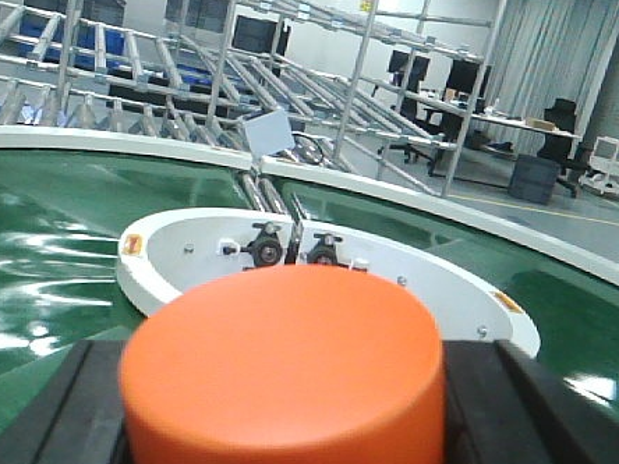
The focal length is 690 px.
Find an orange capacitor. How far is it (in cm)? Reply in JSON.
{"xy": [285, 385], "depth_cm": 9.0}
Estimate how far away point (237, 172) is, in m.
1.732
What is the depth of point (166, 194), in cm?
138.2
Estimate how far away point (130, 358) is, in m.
0.098
